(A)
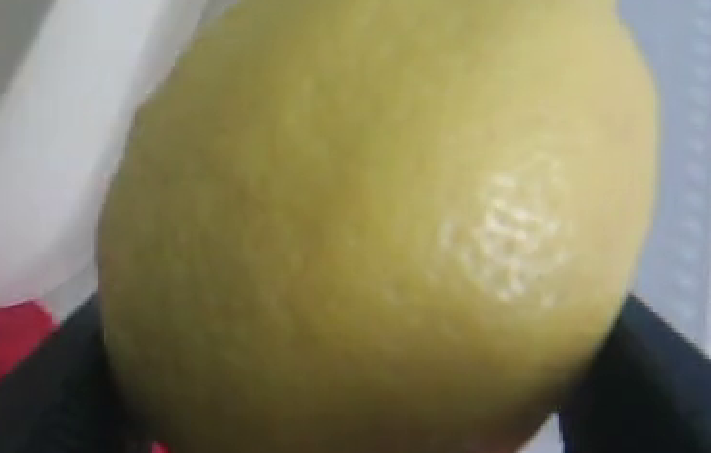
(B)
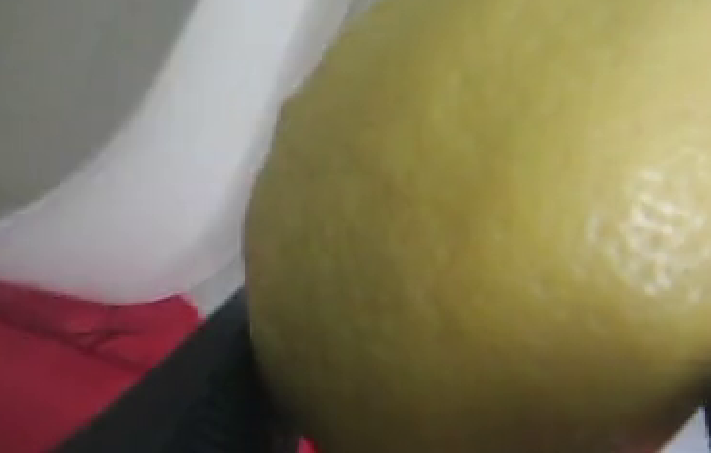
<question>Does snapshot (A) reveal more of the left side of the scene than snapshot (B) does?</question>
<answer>no</answer>
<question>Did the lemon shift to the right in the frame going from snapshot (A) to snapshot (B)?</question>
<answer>yes</answer>
